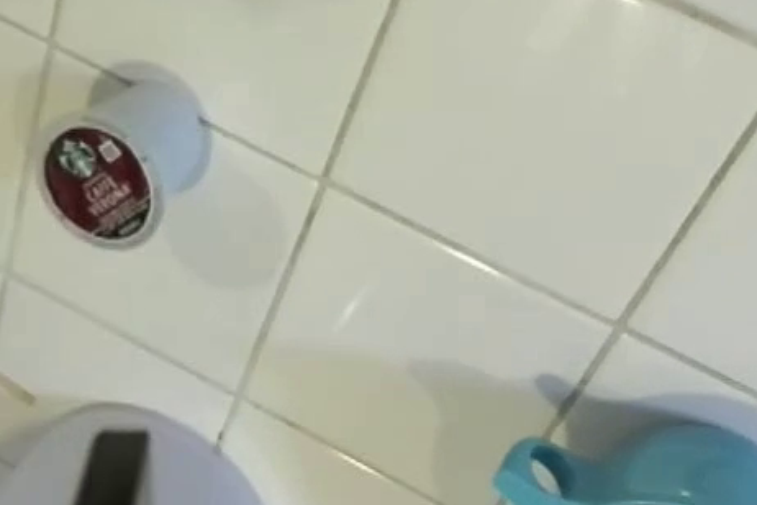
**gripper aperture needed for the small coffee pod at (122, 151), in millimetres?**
41 millimetres

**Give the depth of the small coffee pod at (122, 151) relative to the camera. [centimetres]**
38.8 centimetres

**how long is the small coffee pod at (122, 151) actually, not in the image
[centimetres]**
6.4 centimetres

